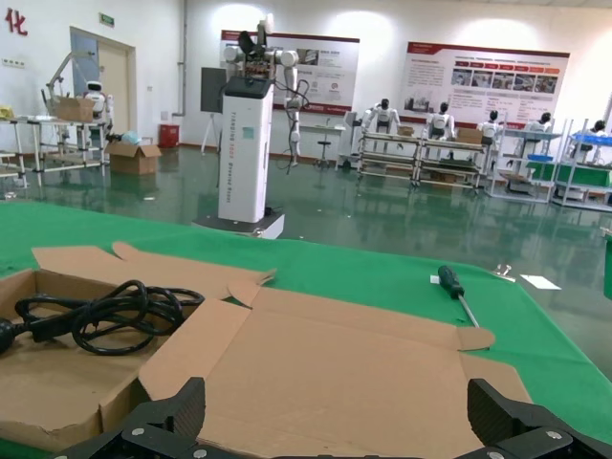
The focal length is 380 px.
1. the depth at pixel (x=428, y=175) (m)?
Close to 6.17 meters.
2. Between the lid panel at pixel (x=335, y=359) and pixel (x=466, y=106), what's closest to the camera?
The lid panel at pixel (x=335, y=359) is closer.
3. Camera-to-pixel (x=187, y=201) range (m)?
Depth: 4.10 meters.
